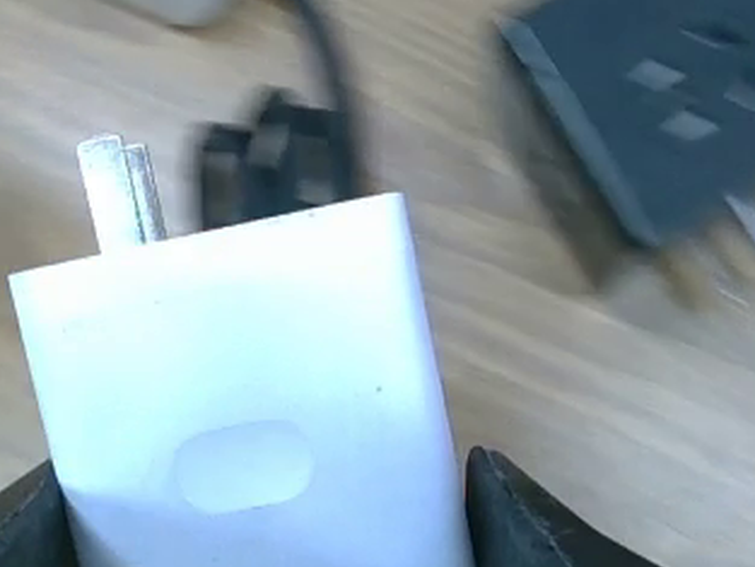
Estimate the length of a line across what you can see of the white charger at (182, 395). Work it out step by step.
Physical span ≈ 5.1 cm
Opposite edges: (45, 423), (433, 346)
Apparent span = sqrt((433 - 45)^2 + (423 - 346)^2) = 396 px
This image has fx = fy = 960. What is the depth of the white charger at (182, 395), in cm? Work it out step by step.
Depth = focal length * physical span / apparent span = 960 * 5.1 / 396 = 12.4 cm
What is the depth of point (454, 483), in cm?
12.5
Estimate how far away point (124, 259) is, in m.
0.122
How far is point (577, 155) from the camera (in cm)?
19.1
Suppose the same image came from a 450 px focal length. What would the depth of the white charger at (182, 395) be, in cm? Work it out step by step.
Depth = focal length * physical span / apparent span = 450 * 5.1 / 396 = 5.8 cm
